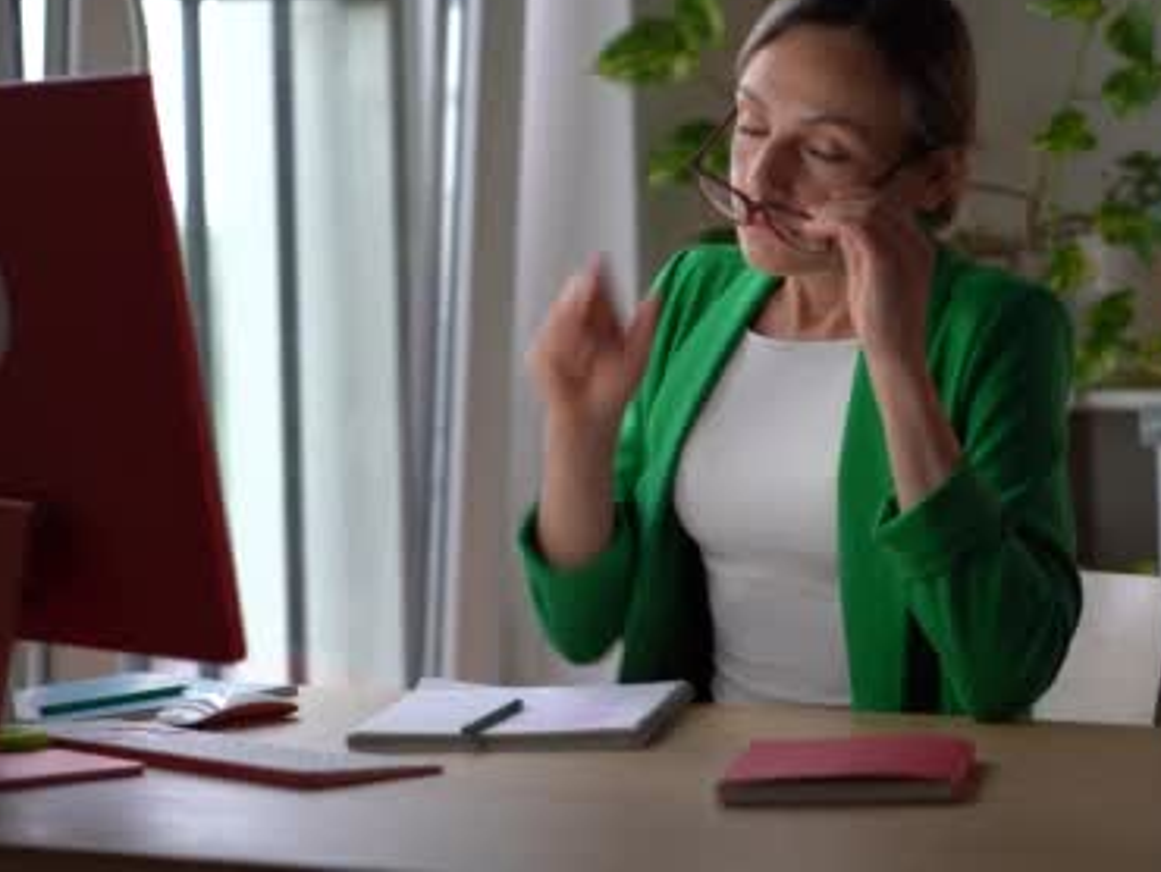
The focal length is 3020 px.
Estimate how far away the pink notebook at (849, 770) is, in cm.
204.1
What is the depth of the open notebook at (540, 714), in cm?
233.4
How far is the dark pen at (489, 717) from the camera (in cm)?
233.3
